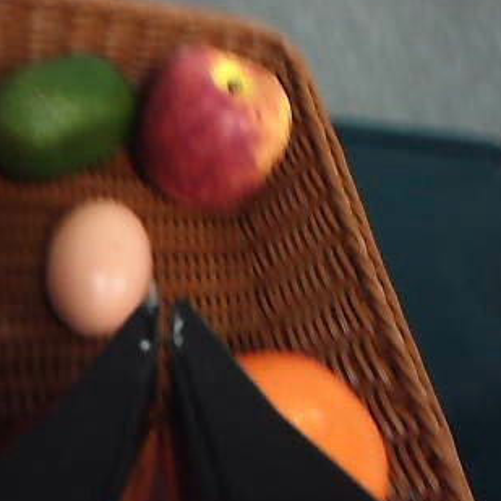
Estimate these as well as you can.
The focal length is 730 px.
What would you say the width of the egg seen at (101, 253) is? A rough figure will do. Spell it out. Four centimetres.
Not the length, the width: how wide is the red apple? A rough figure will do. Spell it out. Seven centimetres.
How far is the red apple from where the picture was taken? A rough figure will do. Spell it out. Thirty-three centimetres.
